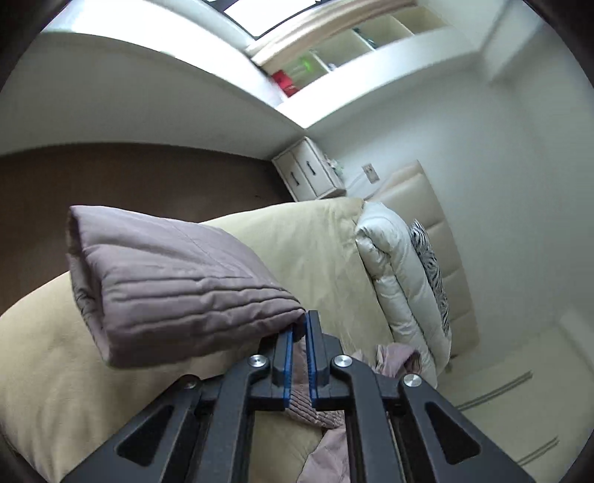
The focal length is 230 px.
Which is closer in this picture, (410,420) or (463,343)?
(410,420)

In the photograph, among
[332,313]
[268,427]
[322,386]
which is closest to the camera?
[322,386]

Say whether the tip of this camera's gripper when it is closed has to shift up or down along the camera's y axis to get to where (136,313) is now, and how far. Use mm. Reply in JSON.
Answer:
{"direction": "up", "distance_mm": 18}

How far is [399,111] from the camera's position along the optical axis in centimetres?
153.8

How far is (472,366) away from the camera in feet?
5.794

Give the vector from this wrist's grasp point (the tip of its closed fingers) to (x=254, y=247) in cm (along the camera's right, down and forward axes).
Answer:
(-6.5, -4.9, 21.2)

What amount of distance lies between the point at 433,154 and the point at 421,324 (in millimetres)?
1451

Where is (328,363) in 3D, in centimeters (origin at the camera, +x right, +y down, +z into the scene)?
(1.2, 3.9, 7.7)

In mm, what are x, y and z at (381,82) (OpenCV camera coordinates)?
(631, -1293, 1236)

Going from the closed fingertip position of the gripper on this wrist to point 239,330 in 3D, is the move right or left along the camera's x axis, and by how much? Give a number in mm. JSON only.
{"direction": "left", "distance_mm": 23}

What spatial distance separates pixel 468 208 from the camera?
4.970ft

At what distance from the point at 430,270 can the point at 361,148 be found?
1.304m

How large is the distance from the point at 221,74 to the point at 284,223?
724 mm

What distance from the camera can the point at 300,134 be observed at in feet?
4.944

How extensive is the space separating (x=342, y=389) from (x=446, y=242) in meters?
1.923

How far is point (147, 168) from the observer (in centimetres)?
71.6

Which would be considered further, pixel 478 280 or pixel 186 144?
pixel 478 280

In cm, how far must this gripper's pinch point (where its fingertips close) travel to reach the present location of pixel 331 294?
39.1

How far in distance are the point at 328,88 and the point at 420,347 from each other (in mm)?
1834

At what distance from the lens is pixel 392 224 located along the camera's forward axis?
954 mm

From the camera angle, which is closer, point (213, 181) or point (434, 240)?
point (213, 181)

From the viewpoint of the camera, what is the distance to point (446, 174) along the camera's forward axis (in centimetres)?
153.0

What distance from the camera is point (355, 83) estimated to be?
1307 mm

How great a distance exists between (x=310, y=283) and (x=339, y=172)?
1617mm

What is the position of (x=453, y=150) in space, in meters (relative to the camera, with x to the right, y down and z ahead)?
(1.338, -0.907, 1.448)

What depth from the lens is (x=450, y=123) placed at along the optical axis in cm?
139.0

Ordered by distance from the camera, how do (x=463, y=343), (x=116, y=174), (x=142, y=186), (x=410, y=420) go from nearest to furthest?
(x=410, y=420) < (x=116, y=174) < (x=142, y=186) < (x=463, y=343)
